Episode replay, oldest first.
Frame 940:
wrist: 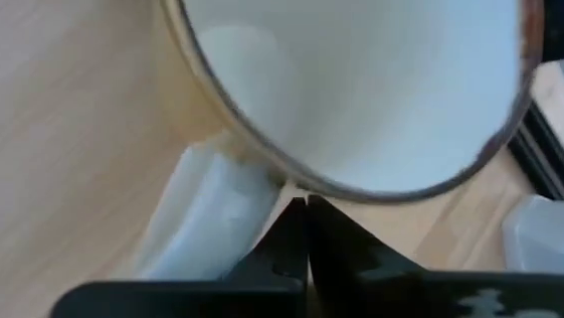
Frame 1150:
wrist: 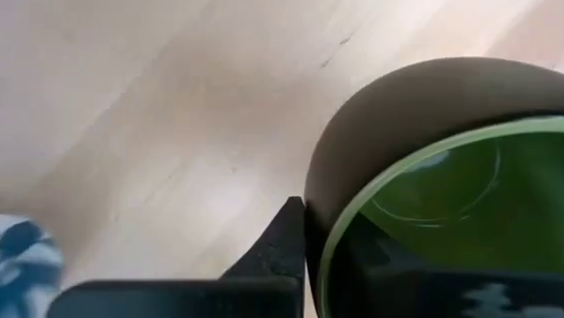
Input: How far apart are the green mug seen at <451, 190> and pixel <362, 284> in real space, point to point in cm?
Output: It comes to 10.3 centimetres.
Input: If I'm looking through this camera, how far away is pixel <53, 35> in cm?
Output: Roughly 14.6 centimetres.
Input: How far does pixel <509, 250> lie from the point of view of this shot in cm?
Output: The depth is 12.6 centimetres.
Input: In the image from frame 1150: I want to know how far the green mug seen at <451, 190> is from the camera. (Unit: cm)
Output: It's about 13.9 centimetres away.
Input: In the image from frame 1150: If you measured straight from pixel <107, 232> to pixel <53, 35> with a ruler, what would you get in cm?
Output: My estimate is 10.4 centimetres.
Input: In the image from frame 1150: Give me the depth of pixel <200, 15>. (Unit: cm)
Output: Close to 16.4 centimetres.
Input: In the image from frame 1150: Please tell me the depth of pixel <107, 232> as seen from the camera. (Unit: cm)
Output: It's about 17.6 centimetres away.
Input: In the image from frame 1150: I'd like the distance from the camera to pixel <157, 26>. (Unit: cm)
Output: 15.9 centimetres, roughly.
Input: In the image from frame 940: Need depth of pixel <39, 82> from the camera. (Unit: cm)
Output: 13.9 centimetres.
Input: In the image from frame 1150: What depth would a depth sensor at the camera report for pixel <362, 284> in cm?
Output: Around 5.5 centimetres.
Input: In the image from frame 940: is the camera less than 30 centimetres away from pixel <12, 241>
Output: Yes.
